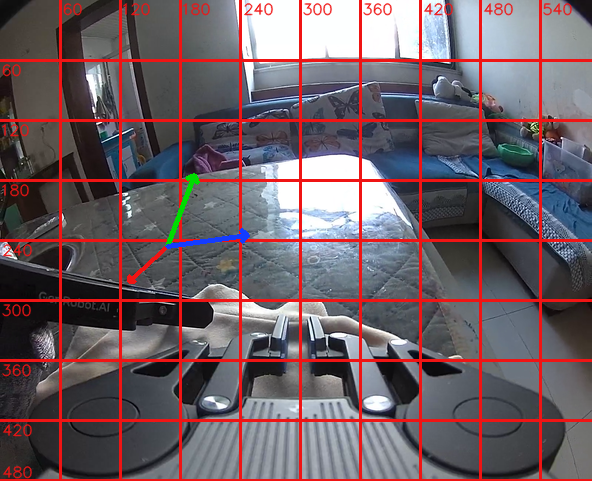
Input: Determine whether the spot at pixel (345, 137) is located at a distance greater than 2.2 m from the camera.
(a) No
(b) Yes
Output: (a) No
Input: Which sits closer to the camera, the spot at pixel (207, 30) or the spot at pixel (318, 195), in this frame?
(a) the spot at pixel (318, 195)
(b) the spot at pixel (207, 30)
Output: (a) the spot at pixel (318, 195)
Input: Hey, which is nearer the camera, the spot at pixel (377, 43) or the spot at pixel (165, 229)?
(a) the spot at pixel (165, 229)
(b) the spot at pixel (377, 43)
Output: (a) the spot at pixel (165, 229)
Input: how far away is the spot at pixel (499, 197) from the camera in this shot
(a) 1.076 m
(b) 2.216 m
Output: (a) 1.076 m
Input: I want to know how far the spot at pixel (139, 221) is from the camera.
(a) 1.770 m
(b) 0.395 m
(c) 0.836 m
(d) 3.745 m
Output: (b) 0.395 m
